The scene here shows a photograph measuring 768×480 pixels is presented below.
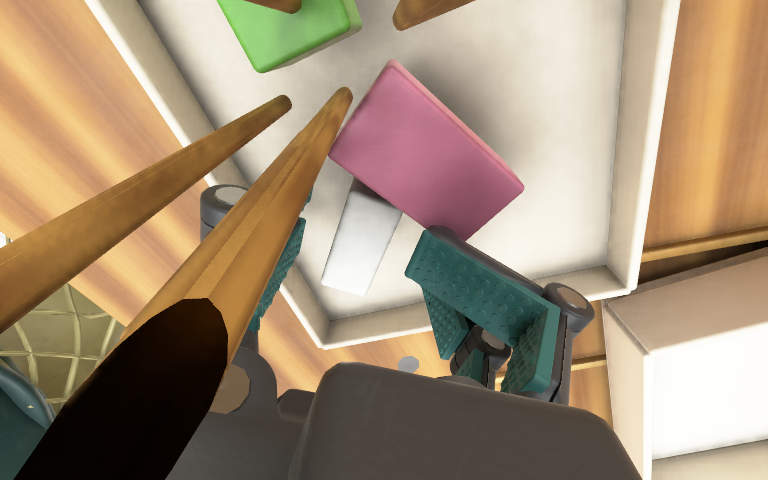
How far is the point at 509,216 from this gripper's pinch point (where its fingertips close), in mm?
79

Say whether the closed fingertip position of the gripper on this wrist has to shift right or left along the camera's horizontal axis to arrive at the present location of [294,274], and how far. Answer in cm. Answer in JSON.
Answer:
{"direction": "left", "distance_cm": 5.0}

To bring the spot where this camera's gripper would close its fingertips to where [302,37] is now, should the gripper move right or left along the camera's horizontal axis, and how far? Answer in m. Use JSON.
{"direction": "left", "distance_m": 0.018}

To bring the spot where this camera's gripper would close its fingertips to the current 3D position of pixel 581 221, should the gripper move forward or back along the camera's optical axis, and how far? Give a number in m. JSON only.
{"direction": "forward", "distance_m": 0.031}

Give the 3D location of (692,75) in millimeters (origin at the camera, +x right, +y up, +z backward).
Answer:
(142, 76, -143)

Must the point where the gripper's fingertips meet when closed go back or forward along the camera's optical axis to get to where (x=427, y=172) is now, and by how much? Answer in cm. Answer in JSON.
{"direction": "back", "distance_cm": 3.3}

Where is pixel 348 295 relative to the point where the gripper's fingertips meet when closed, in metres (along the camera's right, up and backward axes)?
(-0.020, -0.034, -0.067)

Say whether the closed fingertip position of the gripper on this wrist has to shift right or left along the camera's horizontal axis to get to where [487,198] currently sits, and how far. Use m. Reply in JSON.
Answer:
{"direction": "right", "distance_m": 0.039}

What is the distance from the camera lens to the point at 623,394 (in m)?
0.226

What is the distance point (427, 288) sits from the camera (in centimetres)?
11.2

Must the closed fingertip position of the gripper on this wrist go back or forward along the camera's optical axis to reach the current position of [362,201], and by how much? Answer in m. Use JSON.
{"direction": "back", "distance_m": 0.020}

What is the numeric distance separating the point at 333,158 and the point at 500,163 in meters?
0.055

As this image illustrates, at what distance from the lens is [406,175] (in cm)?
10.4

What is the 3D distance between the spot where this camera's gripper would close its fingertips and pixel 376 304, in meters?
0.081

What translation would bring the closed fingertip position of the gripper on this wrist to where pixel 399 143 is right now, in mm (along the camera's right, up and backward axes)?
(8, 32, 38)

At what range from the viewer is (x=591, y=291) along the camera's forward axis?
0.169 meters

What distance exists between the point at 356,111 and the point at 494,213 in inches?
2.29

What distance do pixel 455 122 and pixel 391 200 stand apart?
3.2 centimetres

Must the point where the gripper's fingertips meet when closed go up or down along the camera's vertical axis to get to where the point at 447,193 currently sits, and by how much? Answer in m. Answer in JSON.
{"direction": "up", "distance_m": 0.018}

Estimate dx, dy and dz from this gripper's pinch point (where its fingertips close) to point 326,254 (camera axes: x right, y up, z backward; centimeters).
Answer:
(-3.1, -0.6, -4.9)
